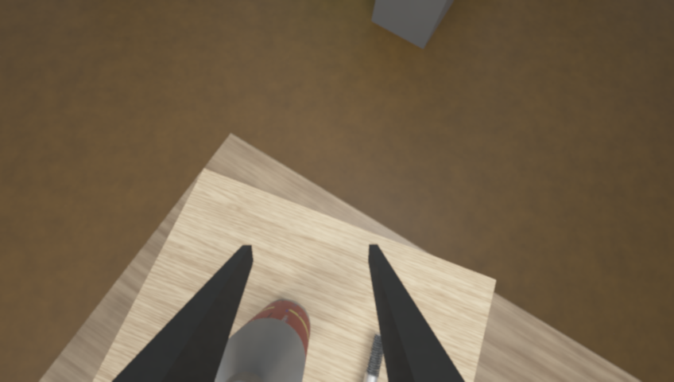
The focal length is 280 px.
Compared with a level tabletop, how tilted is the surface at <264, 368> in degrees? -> 62 degrees
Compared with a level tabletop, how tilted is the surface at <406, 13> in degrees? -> 90 degrees
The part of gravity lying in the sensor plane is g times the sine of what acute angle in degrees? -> 14 degrees
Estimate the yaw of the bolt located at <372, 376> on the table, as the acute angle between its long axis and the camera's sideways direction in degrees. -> 74 degrees
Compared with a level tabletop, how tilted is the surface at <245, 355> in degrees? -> 62 degrees
